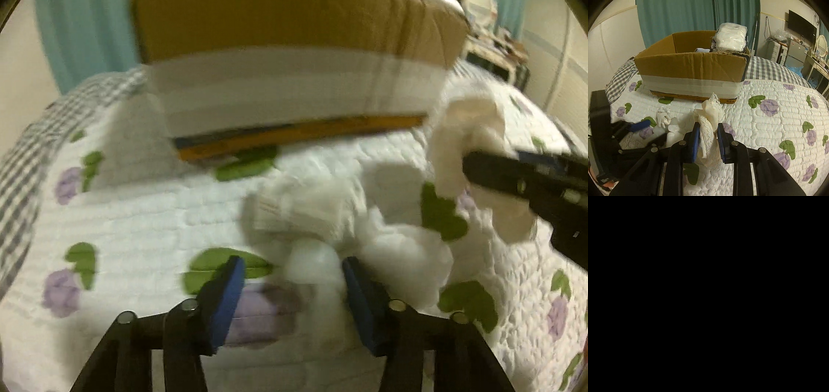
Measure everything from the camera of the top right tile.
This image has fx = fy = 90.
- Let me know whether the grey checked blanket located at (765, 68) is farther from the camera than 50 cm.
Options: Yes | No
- No
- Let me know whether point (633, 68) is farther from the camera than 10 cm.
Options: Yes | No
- Yes
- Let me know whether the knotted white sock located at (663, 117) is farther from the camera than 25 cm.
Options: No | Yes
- No
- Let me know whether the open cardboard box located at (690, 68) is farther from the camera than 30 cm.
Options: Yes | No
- No
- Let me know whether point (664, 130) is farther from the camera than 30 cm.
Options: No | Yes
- No
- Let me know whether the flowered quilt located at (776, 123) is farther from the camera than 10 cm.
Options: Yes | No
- Yes
